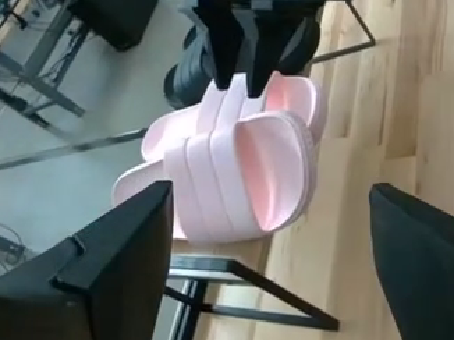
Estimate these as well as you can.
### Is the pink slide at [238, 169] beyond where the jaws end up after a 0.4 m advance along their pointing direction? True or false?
False

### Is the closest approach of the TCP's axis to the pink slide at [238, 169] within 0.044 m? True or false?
False

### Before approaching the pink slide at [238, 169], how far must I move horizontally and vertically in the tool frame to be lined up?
0.010 m to the left and 0.109 m down

